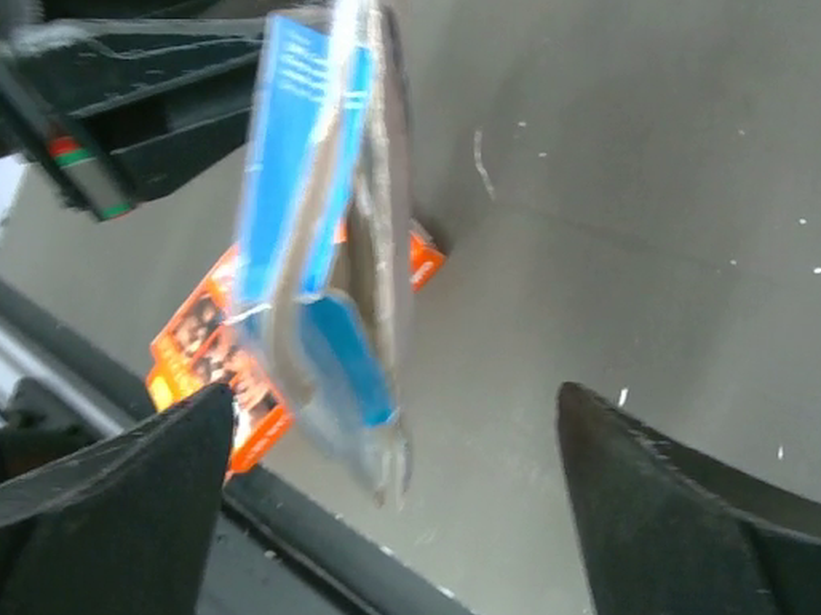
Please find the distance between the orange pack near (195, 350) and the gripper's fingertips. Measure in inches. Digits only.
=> 9.9
